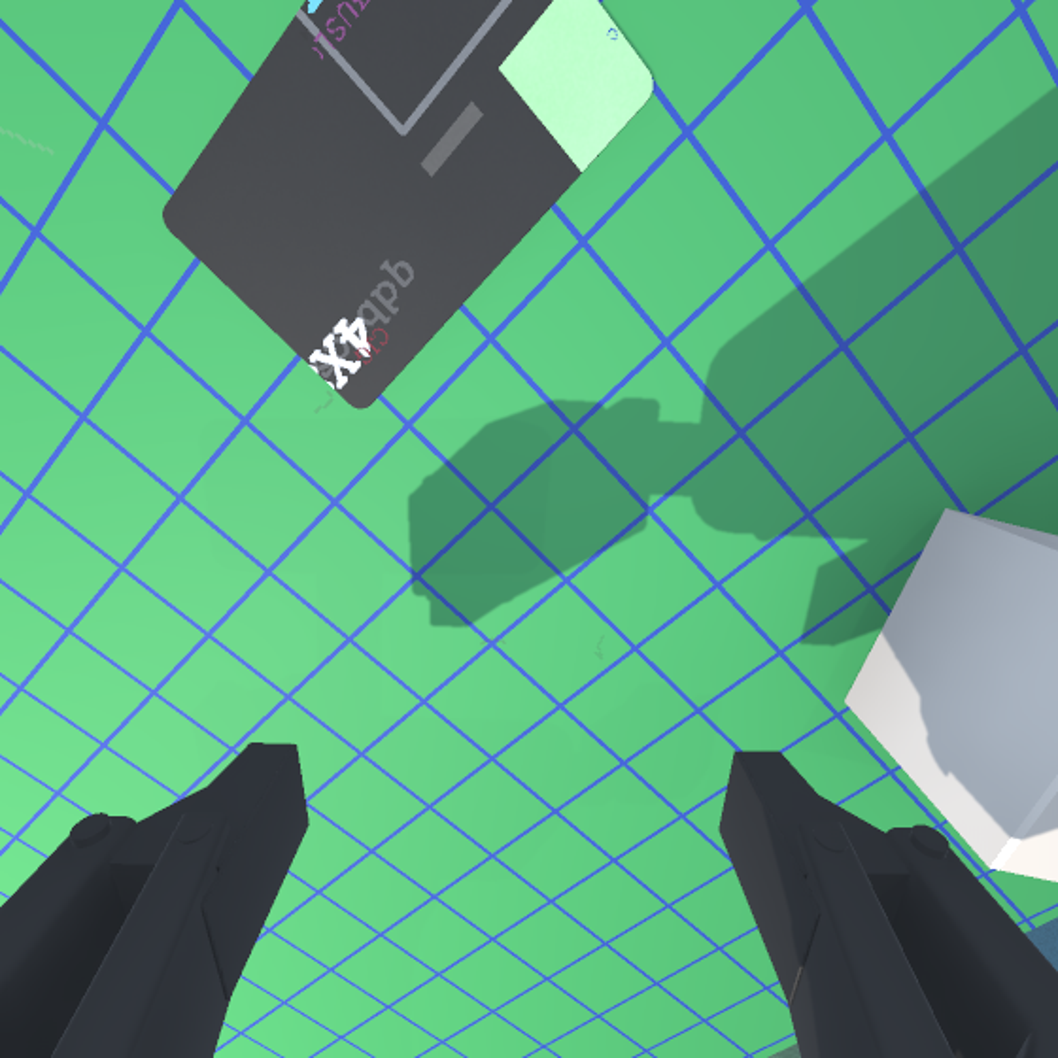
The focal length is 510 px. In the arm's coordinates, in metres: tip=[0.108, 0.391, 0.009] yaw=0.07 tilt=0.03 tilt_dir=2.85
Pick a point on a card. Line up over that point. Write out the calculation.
Card: pixel (399, 167)
Spot straight below the gripper: (523, 669)
Offset right in the picture: about -0.026 m
Offset up in the picture: about 0.113 m
Picture right, in the arm's axes = (cos(yaw), sin(yaw)) = (cos(0.07), sin(0.07)) = (0.998, 0.070)
Picture up, in the arm's axes = (-sin(yaw), cos(yaw)) = (-0.070, 0.998)
Move = offset right * picture right + offset up * picture up = -0.026 * (0.998, 0.070) + 0.113 * (-0.070, 0.998) = (-0.034, 0.111) m
Target = tip + move = (0.108, 0.391) + (-0.034, 0.111) = (0.074, 0.502) m
Length of the move = sqrt((-0.034)^2 + 0.111^2) = 0.116 m
Lined up already (within 0.02 m)? 0.116 >= 0.02, so no
